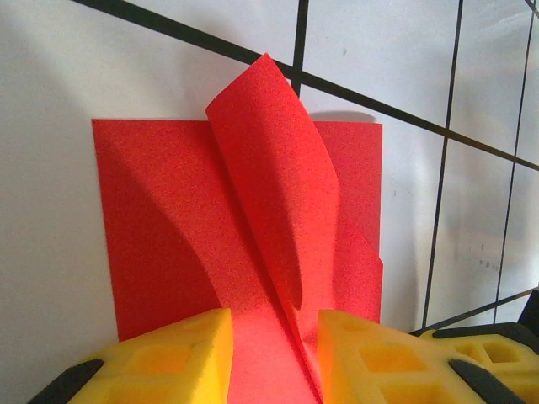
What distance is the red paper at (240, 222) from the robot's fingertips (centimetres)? Around 3.0 centimeters, I'd say.
